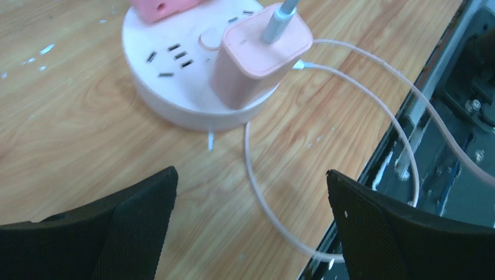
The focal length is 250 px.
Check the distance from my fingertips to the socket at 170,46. 3.4in
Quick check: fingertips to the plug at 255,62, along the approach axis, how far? 0.5in
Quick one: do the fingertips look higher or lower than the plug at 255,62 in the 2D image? Lower
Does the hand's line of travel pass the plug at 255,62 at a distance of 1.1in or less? No
